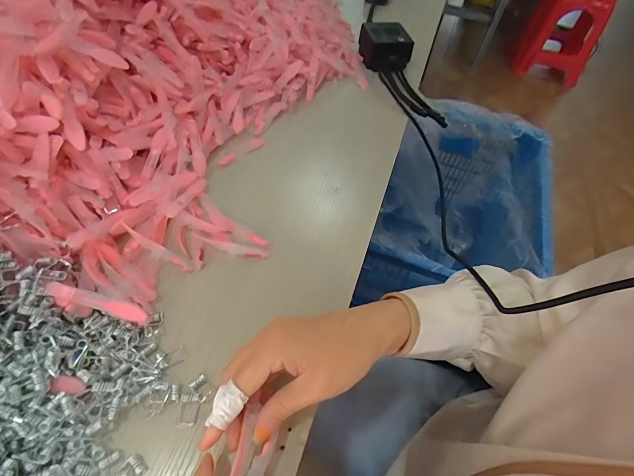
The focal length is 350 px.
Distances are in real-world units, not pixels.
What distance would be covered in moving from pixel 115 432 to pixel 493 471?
28.1 cm

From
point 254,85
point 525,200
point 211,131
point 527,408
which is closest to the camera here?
point 527,408

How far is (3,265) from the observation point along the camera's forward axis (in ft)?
0.943

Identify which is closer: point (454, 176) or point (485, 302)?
point (485, 302)

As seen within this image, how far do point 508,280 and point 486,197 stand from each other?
858mm

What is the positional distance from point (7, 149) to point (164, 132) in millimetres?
145

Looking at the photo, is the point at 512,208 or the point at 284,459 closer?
the point at 284,459

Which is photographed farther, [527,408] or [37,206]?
[37,206]

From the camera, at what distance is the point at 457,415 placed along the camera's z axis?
417mm

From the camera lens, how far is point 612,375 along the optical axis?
21.8 cm

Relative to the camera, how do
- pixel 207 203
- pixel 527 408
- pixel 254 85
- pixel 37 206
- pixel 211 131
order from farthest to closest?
pixel 254 85
pixel 211 131
pixel 207 203
pixel 37 206
pixel 527 408

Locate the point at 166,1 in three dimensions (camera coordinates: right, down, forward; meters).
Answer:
(-0.203, -0.320, 0.475)

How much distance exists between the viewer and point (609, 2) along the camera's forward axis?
75.53 inches

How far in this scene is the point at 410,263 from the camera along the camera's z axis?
31.18 inches

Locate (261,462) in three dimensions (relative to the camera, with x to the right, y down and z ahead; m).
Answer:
(-0.039, 0.156, 0.245)

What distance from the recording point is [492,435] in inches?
10.85

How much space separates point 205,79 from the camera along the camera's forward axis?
482 mm

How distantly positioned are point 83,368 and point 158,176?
8.24 inches

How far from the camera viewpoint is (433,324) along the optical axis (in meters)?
0.286

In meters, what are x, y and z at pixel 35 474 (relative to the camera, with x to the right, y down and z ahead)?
(-0.187, 0.158, 0.234)

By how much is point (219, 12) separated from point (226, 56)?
6.8 centimetres

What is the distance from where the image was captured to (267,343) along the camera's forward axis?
0.243 metres

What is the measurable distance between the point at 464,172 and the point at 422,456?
3.693ft
